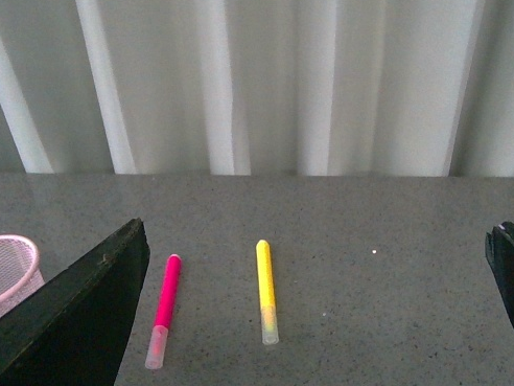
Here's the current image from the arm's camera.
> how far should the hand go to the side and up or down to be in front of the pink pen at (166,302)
Centering the claw on the pink pen at (166,302) means moving it 4.8 in left and 11.3 in down.
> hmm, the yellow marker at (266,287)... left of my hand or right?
With the gripper as reference, the yellow marker at (266,287) sits to the left.
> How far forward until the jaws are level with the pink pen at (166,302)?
Only counting the approach direction, the pink pen at (166,302) is forward of the fingertip plane by 8.1 in.
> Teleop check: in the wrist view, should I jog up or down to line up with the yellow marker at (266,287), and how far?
In the wrist camera image, the vertical offset of the yellow marker at (266,287) from the gripper's pointing line is 11.2 in down.
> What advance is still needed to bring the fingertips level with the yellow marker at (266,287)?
The approach-axis offset between the TCP and the yellow marker at (266,287) is 8.9 in.
